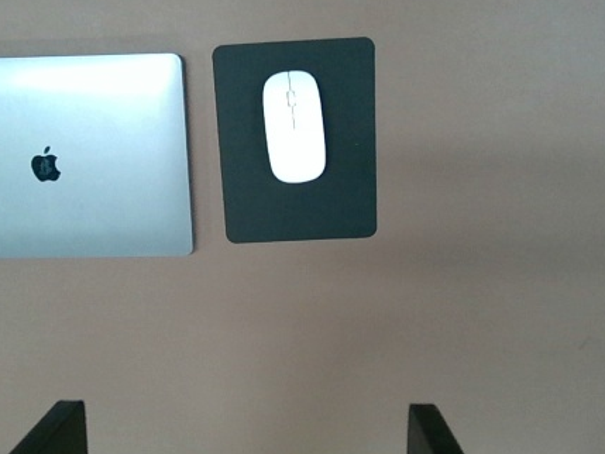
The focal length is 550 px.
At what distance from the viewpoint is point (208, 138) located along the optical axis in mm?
569

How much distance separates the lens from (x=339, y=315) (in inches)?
24.57

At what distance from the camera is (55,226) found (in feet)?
1.902

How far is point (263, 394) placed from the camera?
64.5 cm

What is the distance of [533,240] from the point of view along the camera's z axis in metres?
0.610

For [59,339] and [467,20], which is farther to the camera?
[59,339]

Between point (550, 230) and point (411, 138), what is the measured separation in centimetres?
18.8

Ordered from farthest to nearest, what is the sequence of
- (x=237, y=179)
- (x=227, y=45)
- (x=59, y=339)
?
(x=59, y=339) > (x=237, y=179) > (x=227, y=45)

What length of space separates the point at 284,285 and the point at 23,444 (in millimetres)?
493

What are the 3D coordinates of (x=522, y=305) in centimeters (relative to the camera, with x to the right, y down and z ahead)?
(24.9, 8.9, 62.9)

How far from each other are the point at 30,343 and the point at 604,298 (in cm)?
66.0

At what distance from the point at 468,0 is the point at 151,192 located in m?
0.376

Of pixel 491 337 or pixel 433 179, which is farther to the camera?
pixel 491 337

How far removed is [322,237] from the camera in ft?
1.971

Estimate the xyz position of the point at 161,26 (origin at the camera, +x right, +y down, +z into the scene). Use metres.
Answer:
(-0.141, -0.201, 0.539)

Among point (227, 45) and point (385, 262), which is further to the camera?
point (385, 262)

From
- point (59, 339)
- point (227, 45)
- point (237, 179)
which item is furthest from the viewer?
point (59, 339)

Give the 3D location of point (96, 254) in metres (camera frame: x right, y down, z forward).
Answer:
(-0.226, 0.030, 0.590)

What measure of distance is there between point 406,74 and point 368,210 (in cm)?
14.7

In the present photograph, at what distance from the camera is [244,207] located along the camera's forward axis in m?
0.589

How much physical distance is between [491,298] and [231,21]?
411mm

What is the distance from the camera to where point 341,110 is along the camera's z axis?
566 millimetres

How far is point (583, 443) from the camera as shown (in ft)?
2.222
